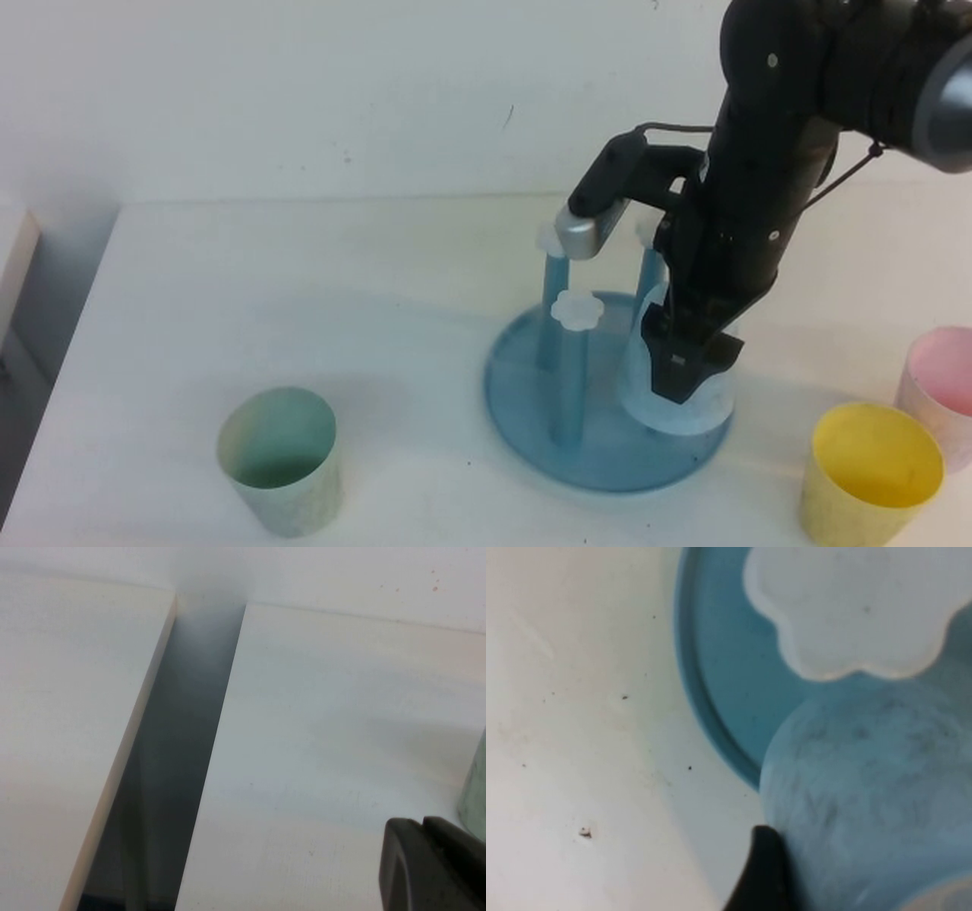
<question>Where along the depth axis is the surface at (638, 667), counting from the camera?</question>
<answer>22.7 centimetres.</answer>
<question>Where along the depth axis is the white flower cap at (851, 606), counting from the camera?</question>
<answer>21.6 centimetres.</answer>
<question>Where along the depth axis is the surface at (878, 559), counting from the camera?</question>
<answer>21.1 centimetres.</answer>
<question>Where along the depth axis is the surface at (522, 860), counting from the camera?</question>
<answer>25.5 centimetres.</answer>
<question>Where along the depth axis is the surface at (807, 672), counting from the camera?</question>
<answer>22.4 centimetres.</answer>
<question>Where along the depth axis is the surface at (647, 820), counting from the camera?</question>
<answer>24.7 centimetres.</answer>
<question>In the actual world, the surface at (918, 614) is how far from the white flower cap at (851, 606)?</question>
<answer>3.0 centimetres.</answer>
